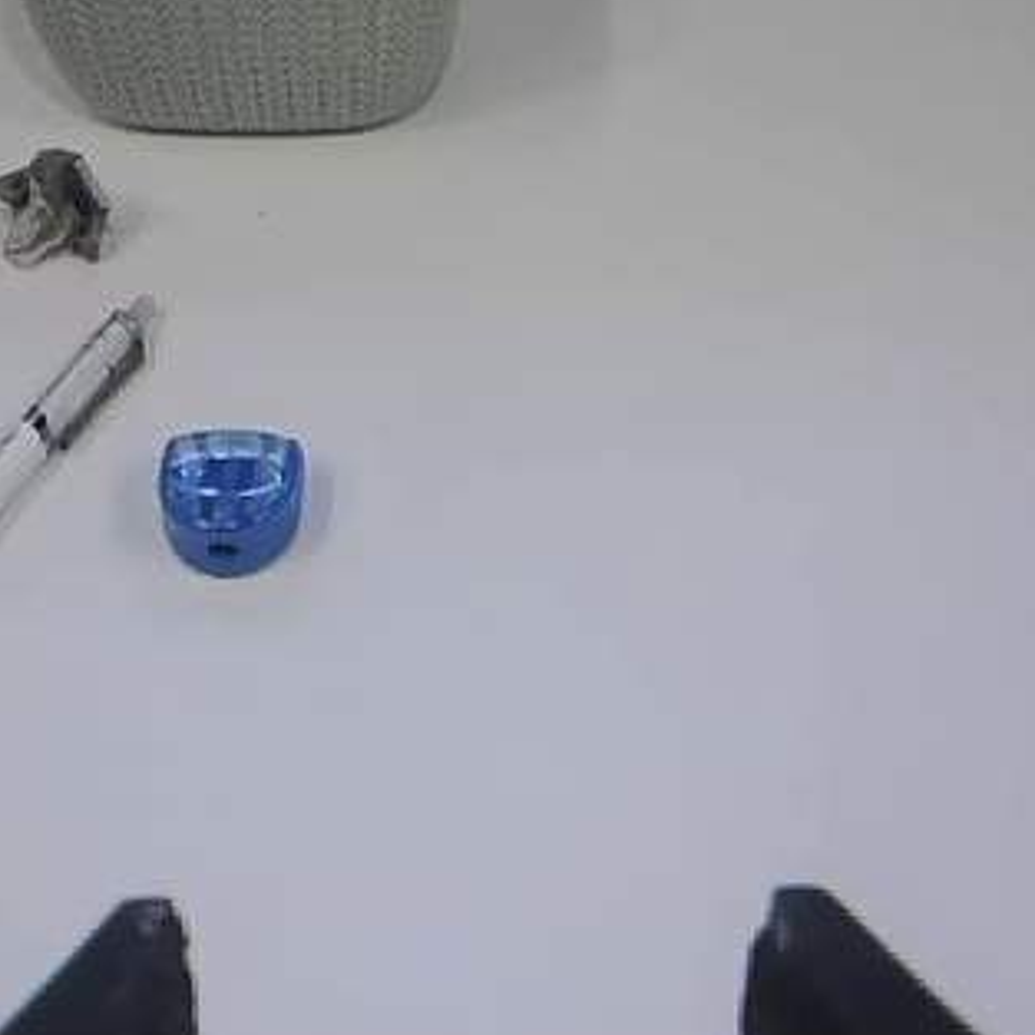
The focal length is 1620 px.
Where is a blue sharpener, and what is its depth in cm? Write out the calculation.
Location: (229, 500)
Endpoints: (160, 502), (302, 502)
Span in the image = 302 - 160 = 142 px
Physical span ≈ 3.6 cm
Depth = focal length * physical span / span in the image = 1620 * 3.6 / 142 = 41.1 cm
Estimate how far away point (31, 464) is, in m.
0.44
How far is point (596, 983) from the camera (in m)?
0.35
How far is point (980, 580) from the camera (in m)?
0.42
